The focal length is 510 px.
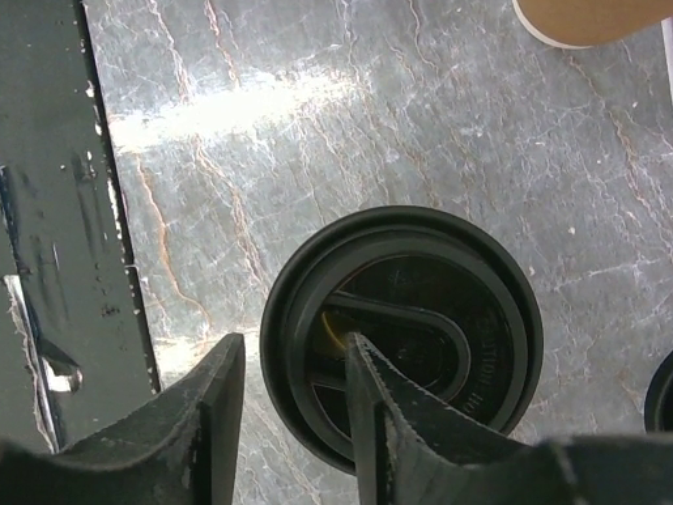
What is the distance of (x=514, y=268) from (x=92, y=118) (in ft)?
0.712

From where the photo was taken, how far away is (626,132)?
248 millimetres

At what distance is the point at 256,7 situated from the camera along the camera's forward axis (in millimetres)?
250

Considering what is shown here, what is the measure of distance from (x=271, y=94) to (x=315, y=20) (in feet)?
0.134

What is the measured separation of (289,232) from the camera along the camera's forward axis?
0.845 feet

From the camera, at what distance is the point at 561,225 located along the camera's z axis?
0.827 ft

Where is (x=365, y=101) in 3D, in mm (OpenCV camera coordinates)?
(14, -73, 251)

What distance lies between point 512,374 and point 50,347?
0.778 ft

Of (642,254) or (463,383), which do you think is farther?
(642,254)

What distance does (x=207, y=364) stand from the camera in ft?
0.381

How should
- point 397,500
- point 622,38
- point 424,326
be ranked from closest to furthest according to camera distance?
point 397,500, point 424,326, point 622,38

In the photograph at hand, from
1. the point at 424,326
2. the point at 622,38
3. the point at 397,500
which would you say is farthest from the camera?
the point at 622,38

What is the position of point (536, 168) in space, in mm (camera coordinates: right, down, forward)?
(95, -40, 251)

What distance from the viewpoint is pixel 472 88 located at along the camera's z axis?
0.249m

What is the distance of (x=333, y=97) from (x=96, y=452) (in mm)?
214

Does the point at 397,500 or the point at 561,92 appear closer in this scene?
the point at 397,500

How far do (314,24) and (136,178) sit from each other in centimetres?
11.7

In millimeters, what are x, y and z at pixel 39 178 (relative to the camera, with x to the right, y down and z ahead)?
(-156, -39, 259)

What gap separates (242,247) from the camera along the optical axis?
0.850 ft

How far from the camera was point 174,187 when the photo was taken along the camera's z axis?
0.847 ft

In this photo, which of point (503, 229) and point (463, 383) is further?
point (503, 229)

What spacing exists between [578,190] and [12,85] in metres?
0.287

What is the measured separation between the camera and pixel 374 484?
98mm
